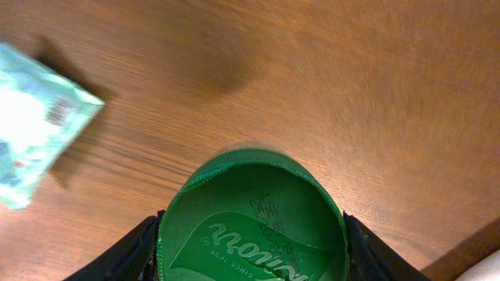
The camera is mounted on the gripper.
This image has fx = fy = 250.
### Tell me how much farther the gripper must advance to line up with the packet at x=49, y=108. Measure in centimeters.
About 12.7 centimeters, forward only.

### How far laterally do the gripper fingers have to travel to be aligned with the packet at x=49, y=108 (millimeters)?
It's 165 millimeters to the left.

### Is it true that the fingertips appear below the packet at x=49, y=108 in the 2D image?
Yes.

